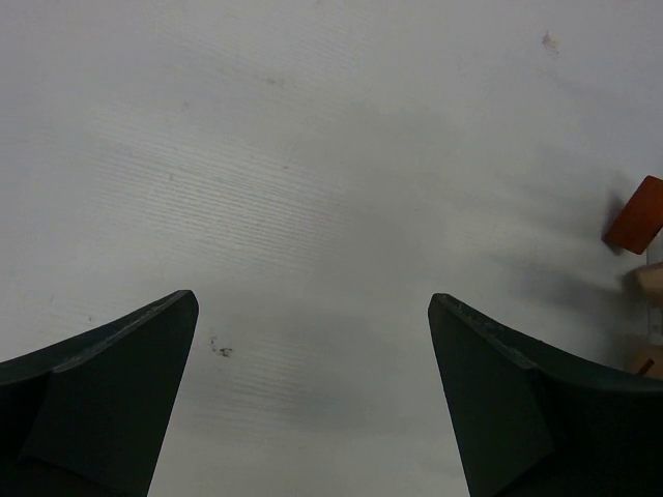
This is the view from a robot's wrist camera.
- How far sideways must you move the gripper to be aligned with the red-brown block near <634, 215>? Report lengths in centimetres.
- right 25.3 centimetres
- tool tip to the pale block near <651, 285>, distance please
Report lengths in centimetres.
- about 32.9 centimetres
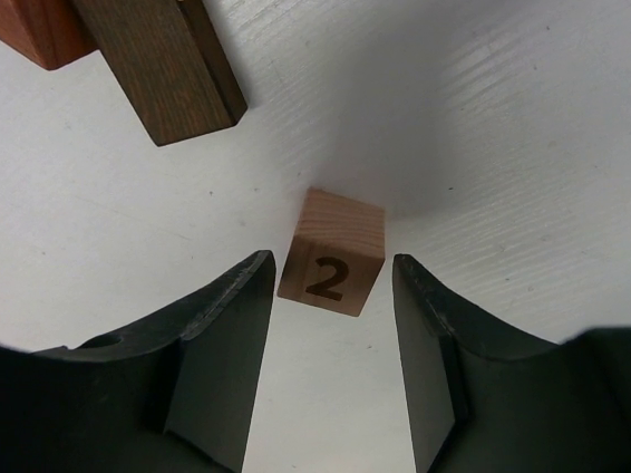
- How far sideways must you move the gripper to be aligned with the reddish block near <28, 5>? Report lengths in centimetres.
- left 7.4 centimetres
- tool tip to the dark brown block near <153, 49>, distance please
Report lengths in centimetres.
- about 8.4 centimetres
